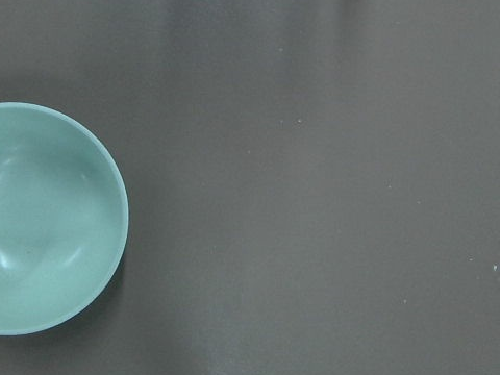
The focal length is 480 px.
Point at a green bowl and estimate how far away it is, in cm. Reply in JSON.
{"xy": [10, 201], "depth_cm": 32.8}
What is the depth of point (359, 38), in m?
0.353
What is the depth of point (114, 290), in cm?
33.7
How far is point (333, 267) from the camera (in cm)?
34.9
